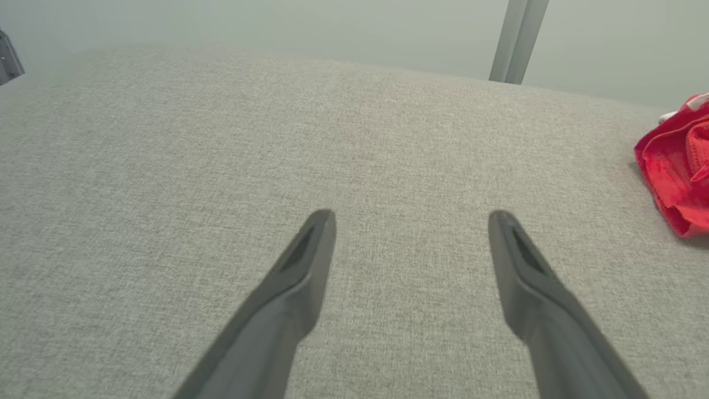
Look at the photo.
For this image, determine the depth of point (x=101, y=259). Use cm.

about 19.3 centimeters

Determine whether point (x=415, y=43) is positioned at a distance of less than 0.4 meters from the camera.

nope

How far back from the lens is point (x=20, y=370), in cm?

about 15.6 centimeters

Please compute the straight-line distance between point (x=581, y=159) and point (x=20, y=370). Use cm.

about 33.7 centimeters

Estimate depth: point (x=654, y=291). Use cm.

about 18.4 centimeters

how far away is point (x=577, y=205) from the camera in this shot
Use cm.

about 23.2 centimeters

